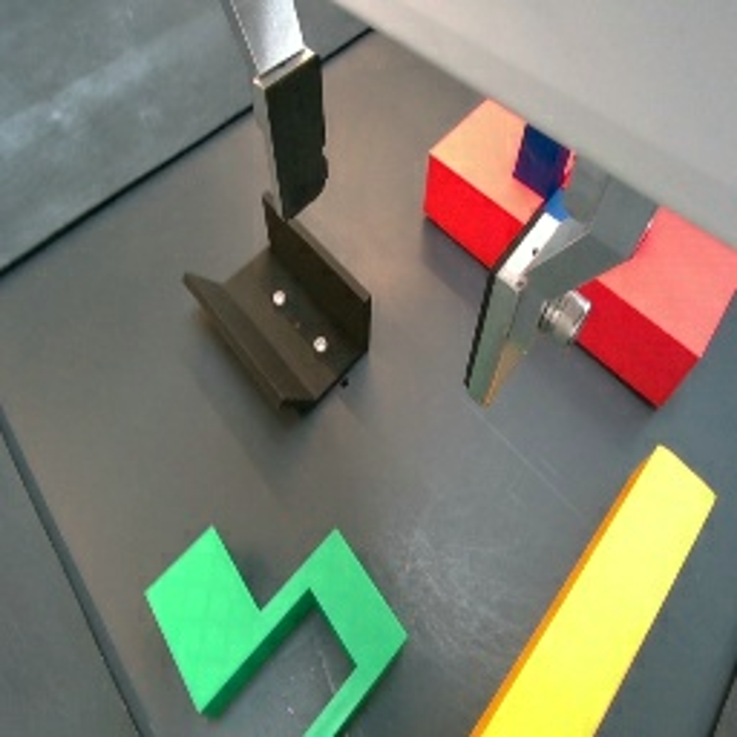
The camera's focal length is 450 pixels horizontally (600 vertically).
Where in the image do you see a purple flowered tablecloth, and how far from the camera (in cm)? I can't see the purple flowered tablecloth here.
Any bar in view? Answer yes or no. yes
Any dark fixture in view? Answer yes or no. yes
